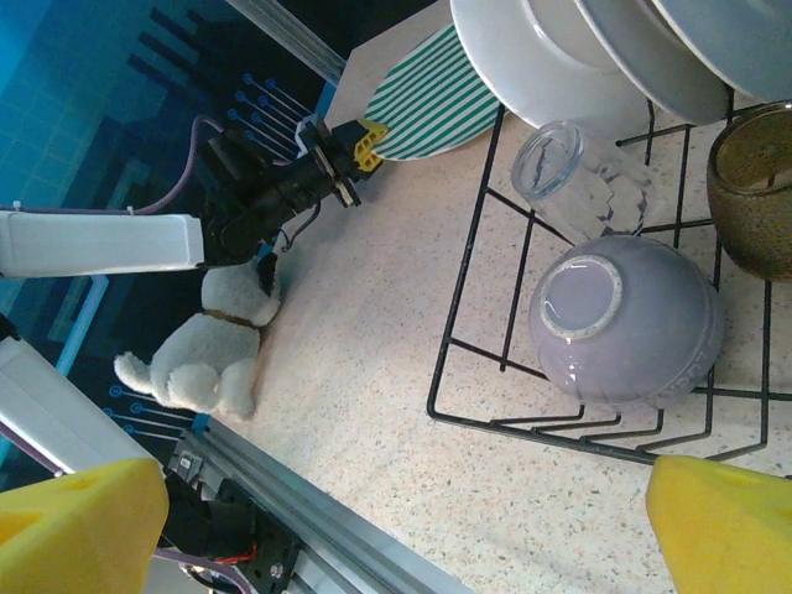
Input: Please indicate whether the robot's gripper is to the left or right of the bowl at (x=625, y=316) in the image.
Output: Left.
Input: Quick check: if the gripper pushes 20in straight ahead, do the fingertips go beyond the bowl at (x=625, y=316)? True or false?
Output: True.
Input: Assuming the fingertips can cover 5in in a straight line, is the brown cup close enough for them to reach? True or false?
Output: False.
